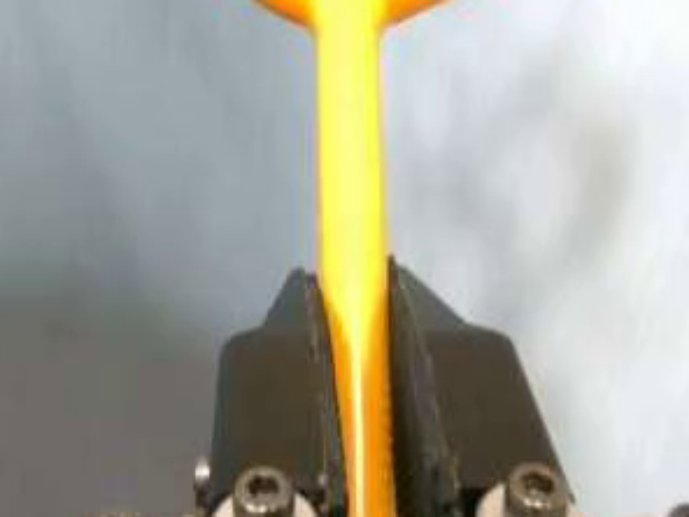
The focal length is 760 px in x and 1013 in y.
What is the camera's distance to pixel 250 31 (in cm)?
43.5

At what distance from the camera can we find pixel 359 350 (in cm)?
12.0

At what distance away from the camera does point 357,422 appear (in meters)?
0.117

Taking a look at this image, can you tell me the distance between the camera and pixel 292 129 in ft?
1.496

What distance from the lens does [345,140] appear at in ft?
0.436
